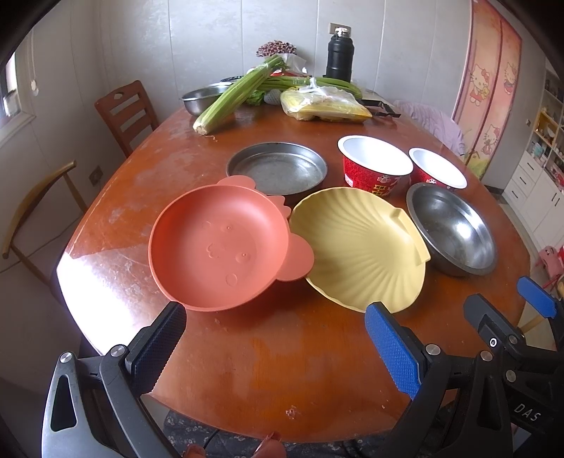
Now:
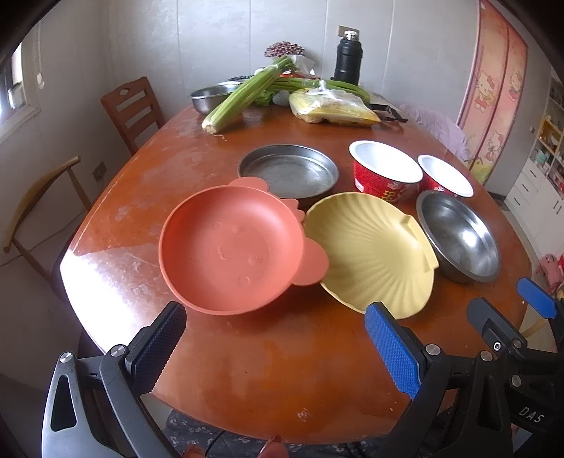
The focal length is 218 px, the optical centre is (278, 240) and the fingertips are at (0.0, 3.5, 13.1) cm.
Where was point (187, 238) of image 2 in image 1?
[176, 238]
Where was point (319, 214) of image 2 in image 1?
[307, 209]
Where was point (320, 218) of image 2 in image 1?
[308, 214]
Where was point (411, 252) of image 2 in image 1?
[402, 245]
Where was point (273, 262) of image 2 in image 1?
[259, 259]
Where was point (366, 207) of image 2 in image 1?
[355, 201]
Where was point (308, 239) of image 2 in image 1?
[294, 234]
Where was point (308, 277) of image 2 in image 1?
[292, 273]
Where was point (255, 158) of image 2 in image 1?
[244, 157]
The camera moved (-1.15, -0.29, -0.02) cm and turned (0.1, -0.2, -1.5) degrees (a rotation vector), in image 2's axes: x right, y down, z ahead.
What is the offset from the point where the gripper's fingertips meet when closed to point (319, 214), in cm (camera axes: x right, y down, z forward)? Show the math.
Match in image 1: (307, 209)
Lens distortion: too large to triangulate
Depth by eye: about 22.7 cm
Right of the camera: about 4.4 cm
Down from the camera: about -2.8 cm
Offset = (right, down, depth) - fingertips = (4.4, -2.8, 22.7) - (0.0, 3.5, 13.1) = (4.4, -6.3, 9.6) cm
Would closing now pinch that exact spot? no
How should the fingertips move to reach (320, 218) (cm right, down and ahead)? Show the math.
Match in image 1: (308, 214)
Lens distortion: small
With the camera's turn undone = (308, 214) rotated by (-0.1, 0.2, 1.5) degrees = (309, 215)
Parallax in x = 309 - 320 = -11 px
Pixels from centre = 309 - 278 = 31 px
Depth = (focal length * move right - pixels from centre * move ahead) / parallax = (218 * (-1.15) - 31 * (-0.02)) / (-11) = (-250.7 - (-0.62)) / (-11) = -250.08 / (-11) = 22.7 cm
Right of the camera = (x - centre x) * depth / focal length = (320 - 278) * 22.7 / 218 = 4.4 cm
Down from the camera = (y - centre y) * depth / focal length = (218 - 240) * 22.7 / 218 = -2.3 cm
Offset = (right, down, depth) - fingertips = (4.4, -2.3, 22.7) - (0.0, 3.5, 13.1) = (4.4, -5.8, 9.6) cm
Would closing now pinch that exact spot? no
